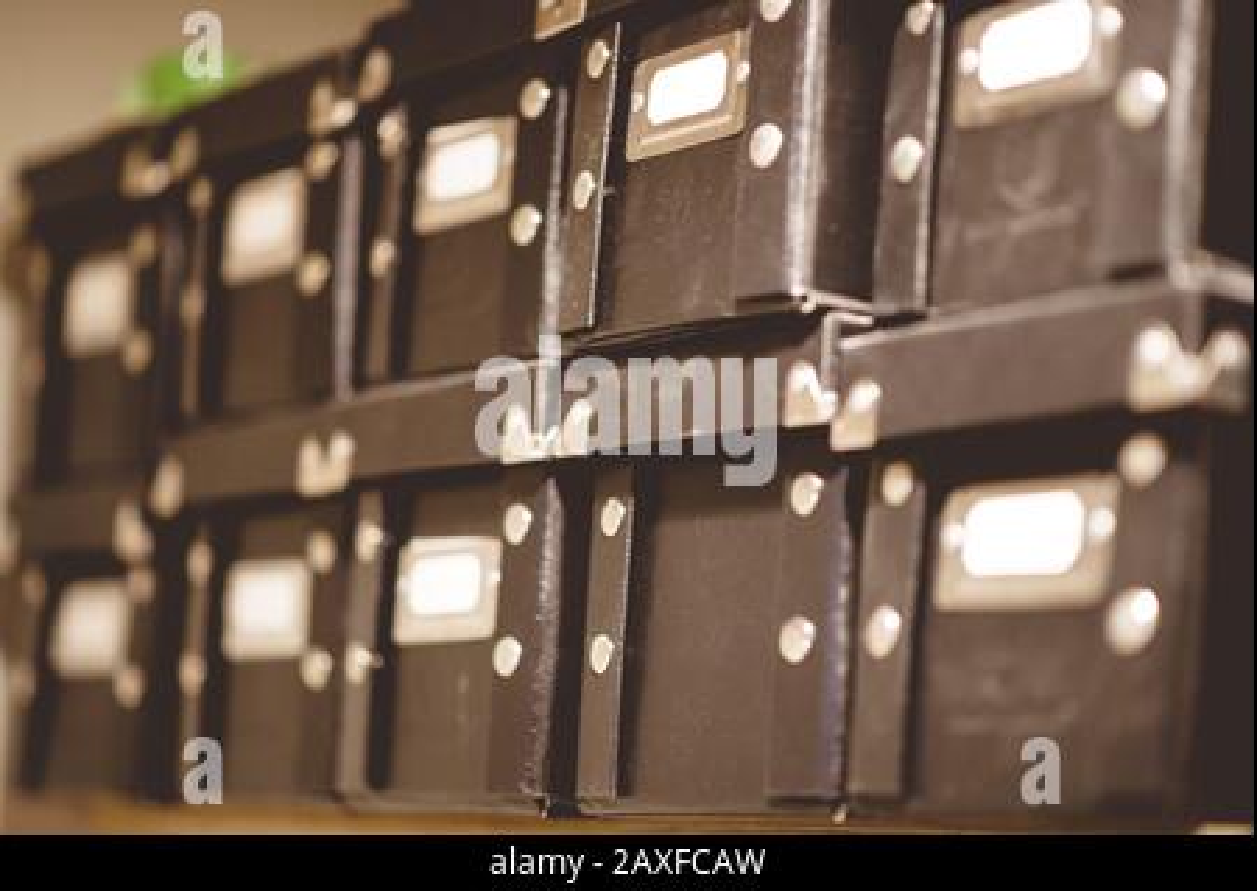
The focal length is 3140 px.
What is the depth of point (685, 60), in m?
1.111
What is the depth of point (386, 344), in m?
1.234
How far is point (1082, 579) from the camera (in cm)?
96.0
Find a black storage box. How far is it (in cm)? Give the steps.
Location: (716, 638)
Opposite edges: (694, 811), (783, 445)
Apparent span = √((783 − 694)² + (811 − 445)²) = 377 px
Physical span ≈ 12.9 cm
Depth = focal length × physical span / apparent span = 3140 × 12.9 / 377 = 107.4 cm
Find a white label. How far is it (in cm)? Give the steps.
Location: (1023, 534)
Opposite edges: (962, 548), (1085, 523)
Apparent span = √((1085 − 962)² + (548 − 523)²) = 126 px
Physical span ≈ 3.9 cm
Depth = focal length × physical span / apparent span = 3140 × 3.9 / 126 = 97.2 cm
